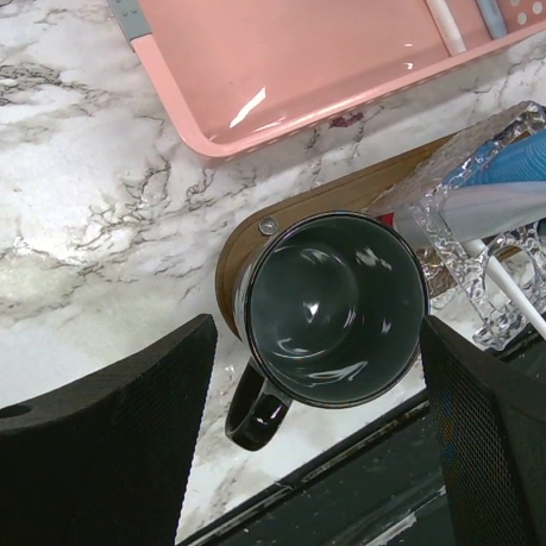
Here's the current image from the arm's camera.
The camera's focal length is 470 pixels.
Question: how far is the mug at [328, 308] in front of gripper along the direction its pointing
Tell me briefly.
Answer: To be level with the mug at [328, 308], the gripper must still advance 8.7 cm.

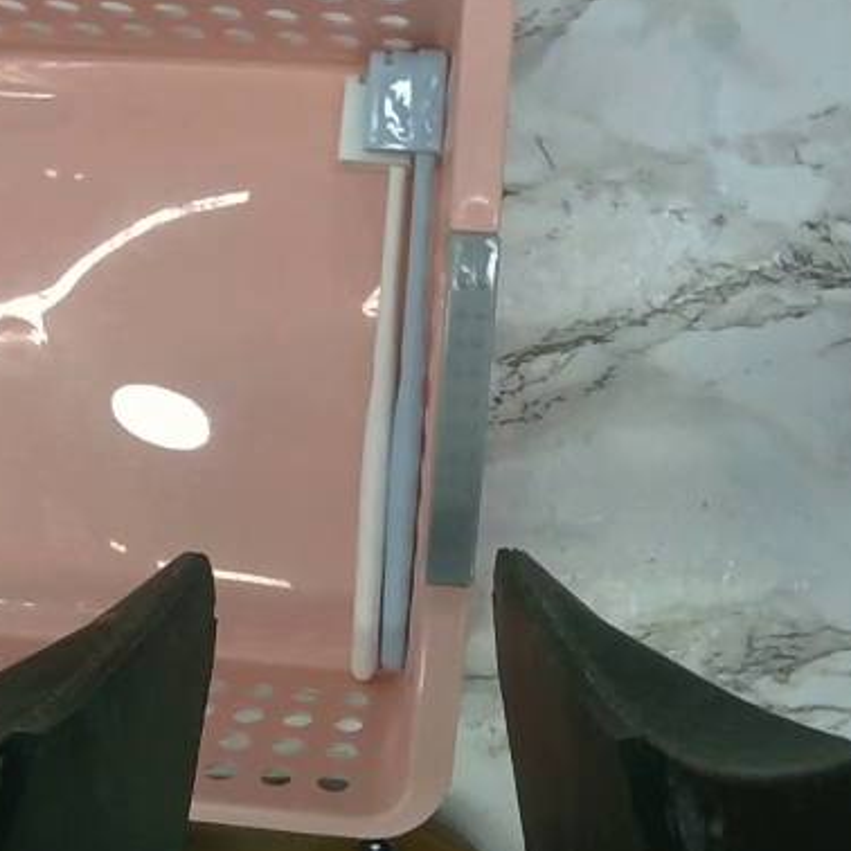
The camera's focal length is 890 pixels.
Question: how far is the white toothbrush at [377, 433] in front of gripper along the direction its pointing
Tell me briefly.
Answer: To be level with the white toothbrush at [377, 433], the gripper must still advance 9.9 cm.

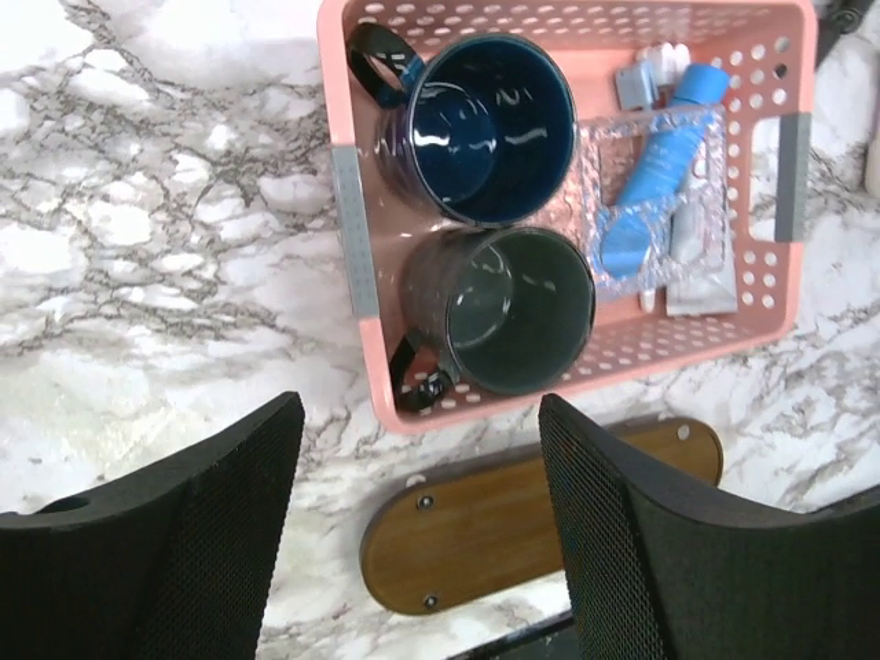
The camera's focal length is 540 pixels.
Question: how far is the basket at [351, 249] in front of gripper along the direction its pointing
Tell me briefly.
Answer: To be level with the basket at [351, 249], the gripper must still advance 11.0 cm.

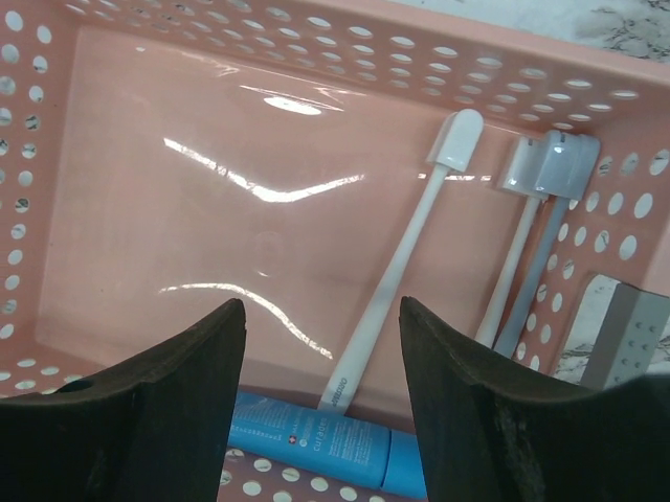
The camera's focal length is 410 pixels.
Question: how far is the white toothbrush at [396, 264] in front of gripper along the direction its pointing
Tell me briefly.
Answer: To be level with the white toothbrush at [396, 264], the gripper must still advance 4.7 cm.

